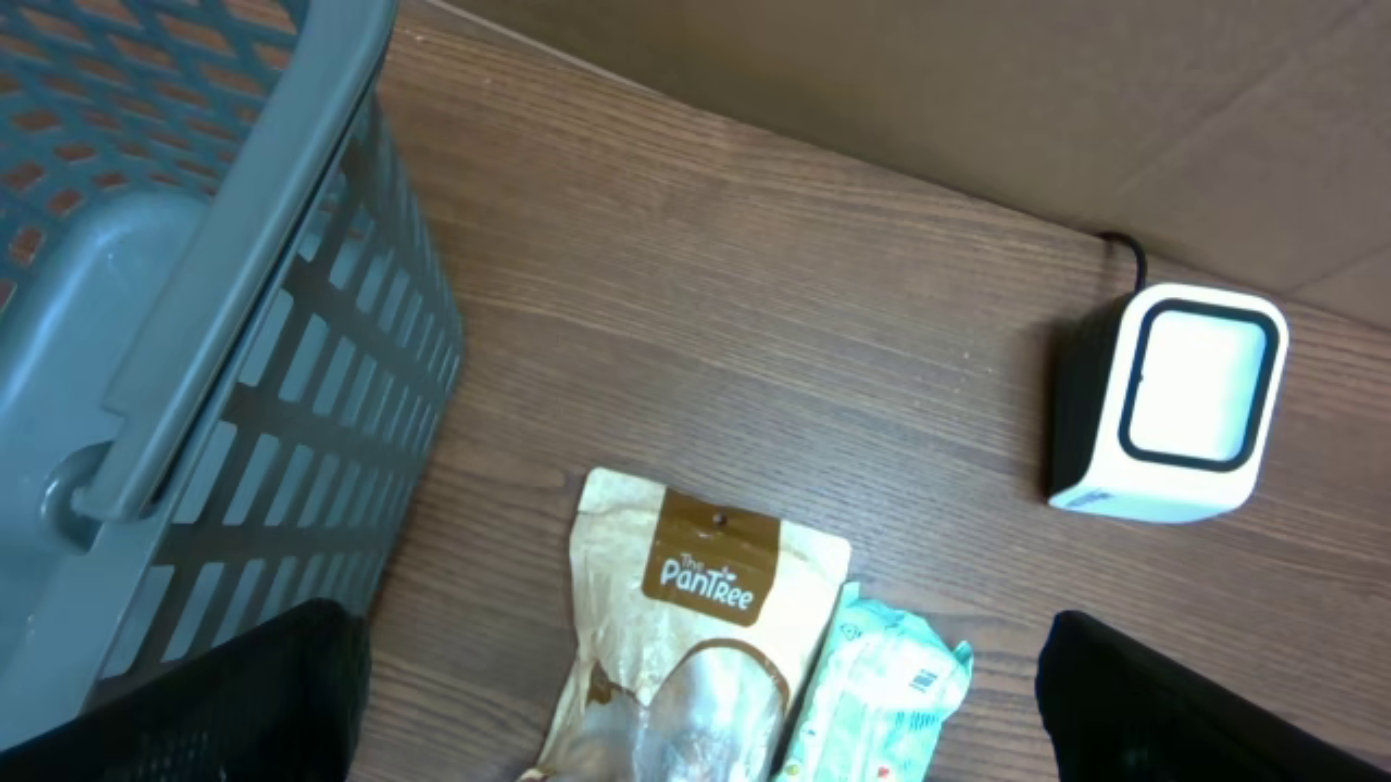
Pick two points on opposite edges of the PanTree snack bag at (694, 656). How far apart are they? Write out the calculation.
Real size ~ 12.2 cm
Endpoints: (577, 627), (801, 683)
Apparent size = sqrt((801 - 577)**2 + (683 - 627)**2) = 231 px
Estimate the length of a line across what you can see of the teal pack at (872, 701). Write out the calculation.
Real size ~ 7.5 cm
Endpoints: (812, 680), (941, 726)
Apparent size = sqrt((941 - 812)**2 + (726 - 680)**2) = 137 px
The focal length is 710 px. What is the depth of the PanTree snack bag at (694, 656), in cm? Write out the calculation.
Depth = focal length * real size / apparent size = 710 * 12.2 / 231 = 37.5 cm
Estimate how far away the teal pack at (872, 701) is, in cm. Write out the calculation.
Depth = focal length * real size / apparent size = 710 * 7.5 / 137 = 38.9 cm
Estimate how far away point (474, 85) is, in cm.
45.8
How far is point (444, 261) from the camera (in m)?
0.431
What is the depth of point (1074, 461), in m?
0.387
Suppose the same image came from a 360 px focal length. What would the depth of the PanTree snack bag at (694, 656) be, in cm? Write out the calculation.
Depth = focal length * real size / apparent size = 360 * 12.2 / 231 = 19.0 cm
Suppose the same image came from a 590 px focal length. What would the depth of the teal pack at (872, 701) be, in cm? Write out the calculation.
Depth = focal length * real size / apparent size = 590 * 7.5 / 137 = 32.3 cm
